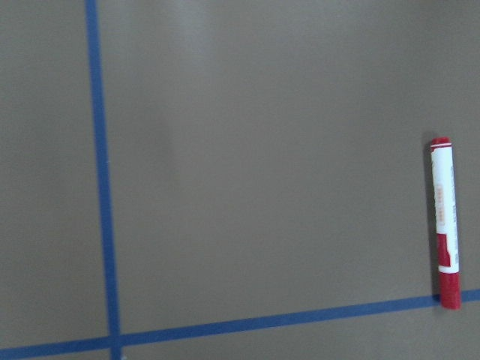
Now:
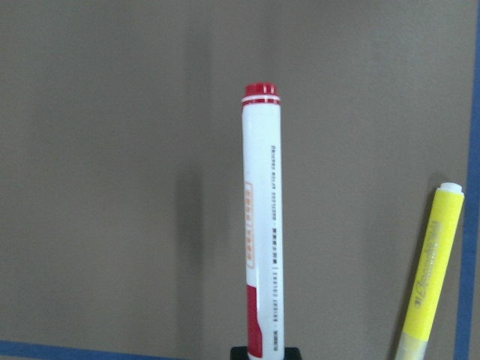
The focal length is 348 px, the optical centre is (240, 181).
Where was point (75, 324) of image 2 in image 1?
[246, 311]
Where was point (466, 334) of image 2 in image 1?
out of view
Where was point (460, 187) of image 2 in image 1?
out of view
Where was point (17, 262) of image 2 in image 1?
[192, 270]
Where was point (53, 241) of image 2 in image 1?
[219, 248]
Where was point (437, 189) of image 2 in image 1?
out of view
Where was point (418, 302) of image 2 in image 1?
out of view
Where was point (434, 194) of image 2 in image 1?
out of view
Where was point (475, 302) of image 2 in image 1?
out of view
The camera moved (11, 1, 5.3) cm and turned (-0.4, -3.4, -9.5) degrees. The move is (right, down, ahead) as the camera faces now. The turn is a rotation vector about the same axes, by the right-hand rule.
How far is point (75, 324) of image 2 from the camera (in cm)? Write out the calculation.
Match in image 1: (246, 311)
Lens distortion: small
Corrected for the turn = (246, 311) rotated by (0.4, 3.4, 9.5) degrees = (245, 309)
Shift in x = 245 - 75 = 170 px
Pixels from centre = 245 - 240 = 5 px
Depth = (focal length · move right - pixels from centre · move ahead) / shift = (348 · 11 - 5 · 5.3) / 170 = (3828 - 26.5) / 170 = 3801.5 / 170 = 22.4 cm
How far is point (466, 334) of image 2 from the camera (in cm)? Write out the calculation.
Match in image 1: out of view, so can't triangulate
Depth ≈ 22.2 cm
